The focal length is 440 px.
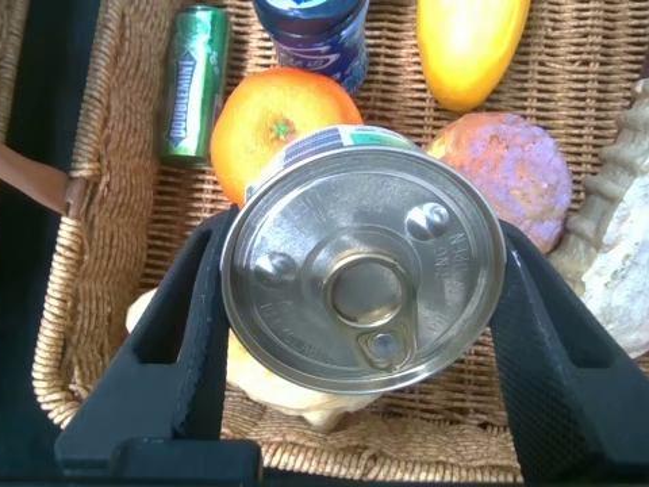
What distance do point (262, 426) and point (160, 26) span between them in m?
0.20

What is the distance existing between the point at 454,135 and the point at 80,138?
6.37 inches

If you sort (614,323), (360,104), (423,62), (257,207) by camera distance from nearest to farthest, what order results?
(257,207) < (614,323) < (423,62) < (360,104)

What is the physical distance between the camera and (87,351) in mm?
189

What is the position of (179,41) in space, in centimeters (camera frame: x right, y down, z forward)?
(-7.9, -11.0, 23.8)

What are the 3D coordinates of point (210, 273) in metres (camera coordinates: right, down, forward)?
(-0.027, 0.007, 0.105)

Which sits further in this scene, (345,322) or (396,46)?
(396,46)

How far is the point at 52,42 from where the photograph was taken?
0.27 m

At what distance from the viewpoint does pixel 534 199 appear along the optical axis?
0.593 ft

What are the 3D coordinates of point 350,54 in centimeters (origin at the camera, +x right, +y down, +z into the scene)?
(1.2, -8.8, 20.6)

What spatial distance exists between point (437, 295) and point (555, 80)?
202mm

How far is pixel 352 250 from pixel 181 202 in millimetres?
167

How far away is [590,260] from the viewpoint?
0.18 m

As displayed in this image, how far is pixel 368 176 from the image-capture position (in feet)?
0.34

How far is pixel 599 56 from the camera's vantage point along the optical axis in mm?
251

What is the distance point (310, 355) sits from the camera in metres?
0.12

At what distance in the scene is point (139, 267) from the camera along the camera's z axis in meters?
0.23

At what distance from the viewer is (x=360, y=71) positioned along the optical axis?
9.09 inches

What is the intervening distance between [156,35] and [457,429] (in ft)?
0.83

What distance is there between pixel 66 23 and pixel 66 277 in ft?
0.61

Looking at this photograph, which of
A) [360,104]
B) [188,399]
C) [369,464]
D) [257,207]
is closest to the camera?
[188,399]

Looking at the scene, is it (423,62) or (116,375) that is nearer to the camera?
(116,375)

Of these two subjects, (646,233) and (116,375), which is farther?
(646,233)
